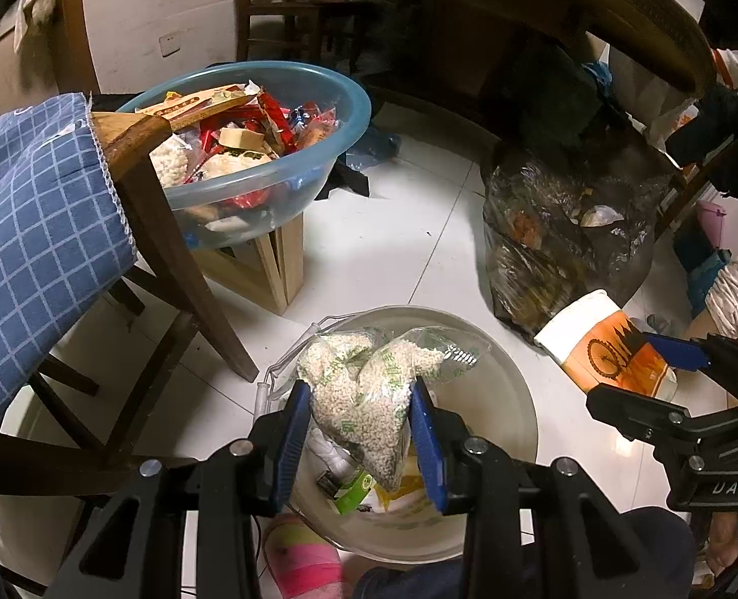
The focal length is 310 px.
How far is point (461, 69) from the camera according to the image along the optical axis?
0.728m

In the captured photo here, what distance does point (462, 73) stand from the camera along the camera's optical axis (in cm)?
73.8

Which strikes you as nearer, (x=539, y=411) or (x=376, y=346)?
(x=376, y=346)

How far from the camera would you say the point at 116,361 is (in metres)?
0.455

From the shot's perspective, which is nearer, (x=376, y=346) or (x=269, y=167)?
(x=376, y=346)

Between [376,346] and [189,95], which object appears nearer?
[376,346]

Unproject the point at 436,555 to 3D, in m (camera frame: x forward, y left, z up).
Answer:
(0.195, -0.060, -0.219)

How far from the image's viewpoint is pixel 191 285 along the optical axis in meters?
0.232

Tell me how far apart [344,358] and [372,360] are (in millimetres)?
11

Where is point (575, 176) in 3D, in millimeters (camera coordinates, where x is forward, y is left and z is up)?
(564, -481, 292)

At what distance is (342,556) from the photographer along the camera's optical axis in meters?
0.369

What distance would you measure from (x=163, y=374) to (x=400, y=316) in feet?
0.804

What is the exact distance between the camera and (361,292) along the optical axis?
2.018 ft

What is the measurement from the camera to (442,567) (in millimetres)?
248

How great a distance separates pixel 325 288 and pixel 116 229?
51.3cm

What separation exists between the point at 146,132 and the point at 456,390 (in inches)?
16.23

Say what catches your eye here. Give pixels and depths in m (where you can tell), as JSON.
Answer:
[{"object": "bulging dark trash bag", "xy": [559, 233], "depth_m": 0.443}, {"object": "blue plastic basin", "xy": [346, 127], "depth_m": 0.262}, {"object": "green carton", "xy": [354, 491]}, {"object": "dark wooden chair", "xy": [174, 263], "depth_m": 0.200}, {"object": "denim-clad knee", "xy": [407, 597]}, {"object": "white bucket", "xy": [508, 435], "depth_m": 0.293}]

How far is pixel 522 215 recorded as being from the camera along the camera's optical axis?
56.6 centimetres
